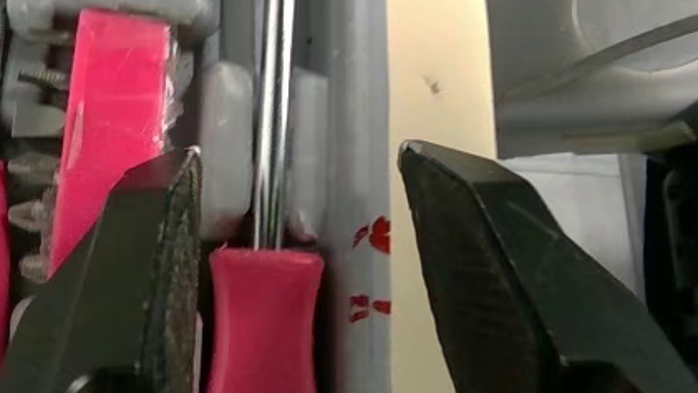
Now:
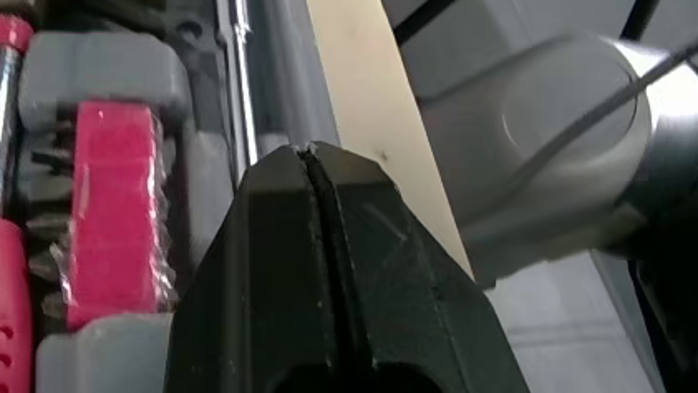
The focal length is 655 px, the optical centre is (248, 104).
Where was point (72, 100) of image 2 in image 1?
[72, 4]
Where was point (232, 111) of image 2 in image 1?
[267, 39]
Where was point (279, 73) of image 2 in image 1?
out of view
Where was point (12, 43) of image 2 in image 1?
out of view
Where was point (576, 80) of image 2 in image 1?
out of view
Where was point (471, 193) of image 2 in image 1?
[516, 75]
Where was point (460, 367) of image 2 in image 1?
on the gripper
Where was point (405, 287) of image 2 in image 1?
on the gripper
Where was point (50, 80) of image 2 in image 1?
out of view
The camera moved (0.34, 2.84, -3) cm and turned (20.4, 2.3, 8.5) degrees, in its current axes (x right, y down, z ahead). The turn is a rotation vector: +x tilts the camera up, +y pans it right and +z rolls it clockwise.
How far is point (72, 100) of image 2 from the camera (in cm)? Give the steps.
In image 1: (72, 4)
Lens distortion: small
Without the rotation = (72, 4) rotated by (-20.4, -2.3, -8.5) degrees = (45, 270)
Disparity in y = 270 - 100 = 170 px
Pixels from centre = 270 - 104 = 166 px
Depth = (focal length × move down - pixels from centre × move ahead) / disparity = (655 × 2.84 - 166 × (-3)) / 170 = (1860.2 - (-498)) / 170 = 2358.2 / 170 = 13.9 cm
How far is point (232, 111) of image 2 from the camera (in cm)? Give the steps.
In image 1: (267, 39)
Lens distortion: small
Without the rotation = (267, 39) rotated by (-20.4, -2.3, -8.5) degrees = (248, 275)
Disparity in y = 275 - 111 = 164 px
Pixels from centre = 275 - 104 = 171 px
Depth = (focal length × move down - pixels from centre × move ahead) / disparity = (655 × 2.84 - 171 × (-3)) / 164 = (1860.2 - (-513)) / 164 = 2373.2 / 164 = 14.5 cm
